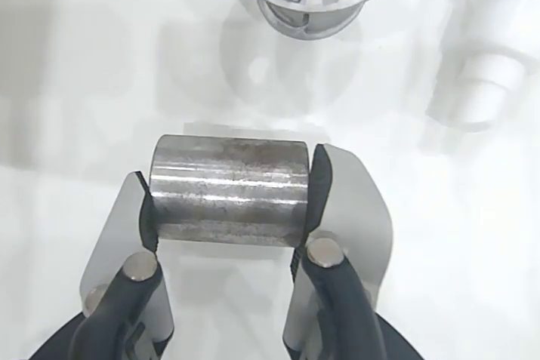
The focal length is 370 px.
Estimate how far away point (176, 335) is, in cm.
17.5
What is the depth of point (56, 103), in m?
0.170
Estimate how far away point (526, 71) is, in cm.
11.7
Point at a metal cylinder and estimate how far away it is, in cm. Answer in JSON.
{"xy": [225, 190], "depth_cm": 11.1}
